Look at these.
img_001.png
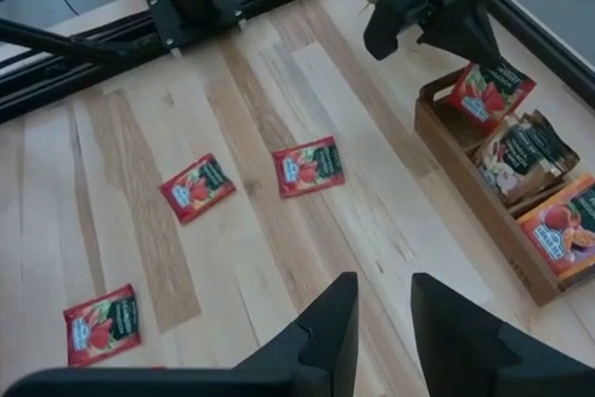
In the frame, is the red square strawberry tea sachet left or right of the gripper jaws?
left
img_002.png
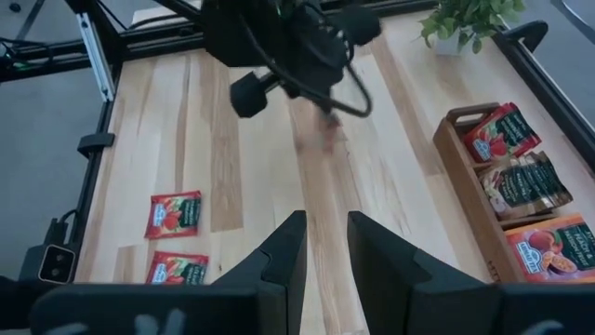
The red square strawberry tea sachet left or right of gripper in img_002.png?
right
